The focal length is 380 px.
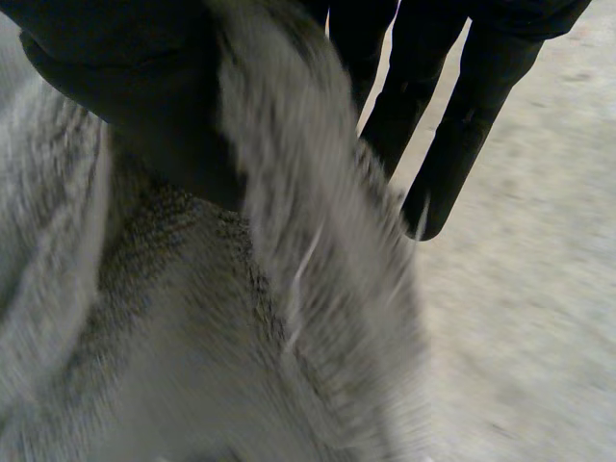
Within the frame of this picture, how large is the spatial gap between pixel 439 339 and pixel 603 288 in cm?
23.1

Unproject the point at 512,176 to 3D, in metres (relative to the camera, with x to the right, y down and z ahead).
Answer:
(0.309, -0.076, 0.561)

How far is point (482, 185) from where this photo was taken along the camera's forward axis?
58.0 cm

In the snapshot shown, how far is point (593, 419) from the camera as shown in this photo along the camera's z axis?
1.637 feet

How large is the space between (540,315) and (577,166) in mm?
215

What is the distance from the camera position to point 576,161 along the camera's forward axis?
524 millimetres

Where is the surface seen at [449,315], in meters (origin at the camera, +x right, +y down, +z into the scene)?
(0.228, 0.137, 0.592)

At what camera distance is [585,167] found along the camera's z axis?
0.52 metres

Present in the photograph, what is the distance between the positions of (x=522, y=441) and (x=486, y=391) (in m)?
0.08

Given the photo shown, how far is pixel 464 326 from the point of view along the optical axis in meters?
0.58

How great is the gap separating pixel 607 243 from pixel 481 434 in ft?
1.07

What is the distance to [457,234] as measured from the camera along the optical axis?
23.38 inches

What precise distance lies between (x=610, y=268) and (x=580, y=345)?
0.364 ft

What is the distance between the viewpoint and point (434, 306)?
1.983 feet

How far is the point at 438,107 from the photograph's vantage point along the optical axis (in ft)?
2.03

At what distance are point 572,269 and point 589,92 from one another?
9.73 inches

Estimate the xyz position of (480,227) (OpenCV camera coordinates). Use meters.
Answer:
(0.269, 0.000, 0.578)

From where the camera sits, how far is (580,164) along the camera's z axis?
0.52 meters
